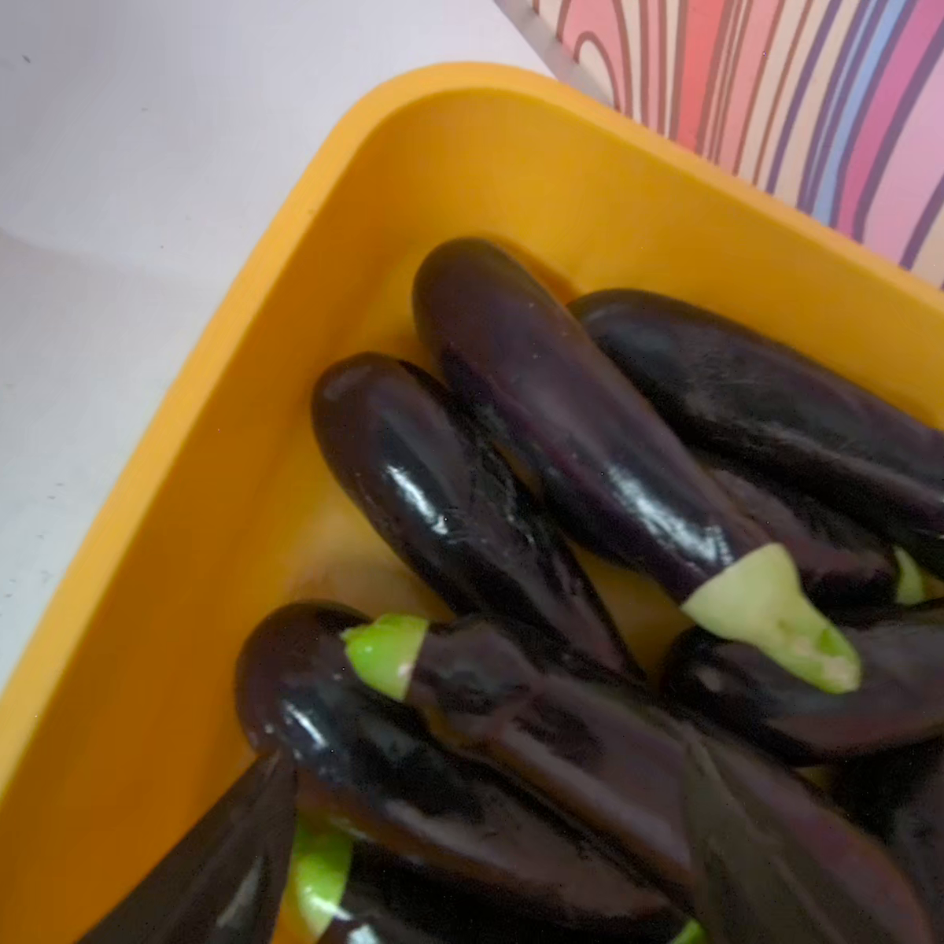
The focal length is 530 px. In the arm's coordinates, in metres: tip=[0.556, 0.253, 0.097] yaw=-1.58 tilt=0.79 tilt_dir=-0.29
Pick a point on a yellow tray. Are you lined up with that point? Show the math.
Yellow tray: pixel (337, 204)
Going straight down, the gripper lands at: (473, 753)
Gap right in the image ≈ -0.038 m
Gap up in the image ≈ 0.114 m
Image right, in the arm's axes = (cos(yaw), sin(yaw)) = (cos(-1.58), sin(-1.58)) = (-0.009, -1.000)
Image up, in the arm's axes = (-sin(yaw), cos(yaw)) = (1.000, -0.009)
Move = gap right · image right + gap up · image up = -0.038 · (-0.009, -1.000) + 0.114 · (1.000, -0.009) = (0.114, 0.037) m
Goal = tip + move = (0.556, 0.253) + (0.114, 0.037) = (0.670, 0.290) m
Length of the move = √(0.114² + 0.037²) = 0.120 m
Lined up (within 0.02 m)? 0.120 ≥ 0.02, so no
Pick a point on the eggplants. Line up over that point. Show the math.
Eggplants: pixel (580, 424)
Going straight down, the gripper lands at: (473, 753)
Gap right in the image ≈ 0.024 m
Gap up in the image ≈ 0.069 m
Image right, in the arm's axes = (cos(yaw), sin(yaw)) = (cos(-1.58), sin(-1.58)) = (-0.009, -1.000)
Image up, in the arm's axes = (-sin(yaw), cos(yaw)) = (1.000, -0.009)
Move = gap right · image right + gap up · image up = 0.024 · (-0.009, -1.000) + 0.069 · (1.000, -0.009) = (0.069, -0.025) m
Goal = tip + move = (0.556, 0.253) + (0.069, -0.025) = (0.625, 0.228) m
Length of the move = √(0.069² + (-0.025)²) = 0.073 m
Already lined up (within 0.02 m)? 0.073 ≥ 0.02, so no
